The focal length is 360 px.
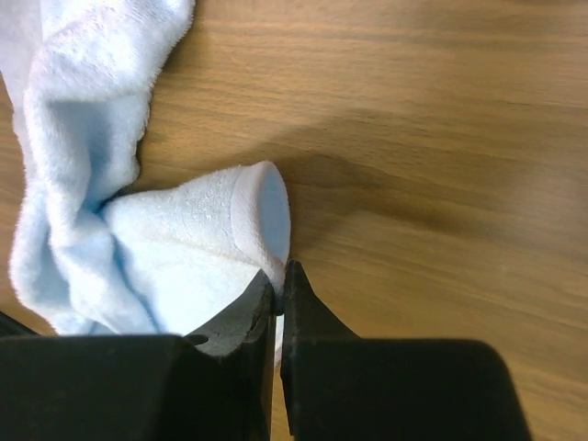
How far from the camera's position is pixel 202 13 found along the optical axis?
0.16 meters

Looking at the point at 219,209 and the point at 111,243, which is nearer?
the point at 219,209

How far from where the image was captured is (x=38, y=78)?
176mm

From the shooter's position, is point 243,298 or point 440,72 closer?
point 243,298

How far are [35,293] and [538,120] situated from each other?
0.30m

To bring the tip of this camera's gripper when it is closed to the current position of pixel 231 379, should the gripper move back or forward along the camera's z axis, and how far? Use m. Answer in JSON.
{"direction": "back", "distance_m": 0.101}

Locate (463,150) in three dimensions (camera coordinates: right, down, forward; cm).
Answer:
(6.5, -2.8, 14.0)

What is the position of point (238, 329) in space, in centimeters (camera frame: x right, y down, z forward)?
(-1.3, 2.4, 8.1)

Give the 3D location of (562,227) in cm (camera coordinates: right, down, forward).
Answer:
(10.1, 0.2, 13.6)

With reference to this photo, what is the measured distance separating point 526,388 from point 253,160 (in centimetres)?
17.7

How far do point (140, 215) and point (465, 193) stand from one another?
17.3 centimetres

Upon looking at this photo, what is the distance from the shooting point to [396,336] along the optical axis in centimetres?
19.8

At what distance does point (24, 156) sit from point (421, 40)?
0.30 metres

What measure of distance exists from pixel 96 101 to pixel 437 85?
0.546 feet

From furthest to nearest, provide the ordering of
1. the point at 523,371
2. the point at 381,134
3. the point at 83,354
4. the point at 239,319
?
the point at 523,371 → the point at 381,134 → the point at 239,319 → the point at 83,354

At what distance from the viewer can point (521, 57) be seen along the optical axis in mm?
119

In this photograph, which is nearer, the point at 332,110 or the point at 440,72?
the point at 440,72

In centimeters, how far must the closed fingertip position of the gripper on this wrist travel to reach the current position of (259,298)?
4.8

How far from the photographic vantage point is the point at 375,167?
160mm

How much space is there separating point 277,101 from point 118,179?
0.398ft

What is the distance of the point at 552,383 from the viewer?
6.59 inches

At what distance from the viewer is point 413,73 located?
5.33 inches

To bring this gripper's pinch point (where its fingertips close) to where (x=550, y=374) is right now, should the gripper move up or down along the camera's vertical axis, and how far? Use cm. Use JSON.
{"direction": "down", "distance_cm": 5.1}

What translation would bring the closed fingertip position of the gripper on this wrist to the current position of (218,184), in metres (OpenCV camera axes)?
(-0.033, -0.038, 0.030)

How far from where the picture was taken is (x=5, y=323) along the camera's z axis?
513 millimetres

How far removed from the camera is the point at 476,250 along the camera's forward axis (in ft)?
0.51

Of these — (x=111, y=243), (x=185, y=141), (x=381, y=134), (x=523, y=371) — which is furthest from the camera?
(x=111, y=243)
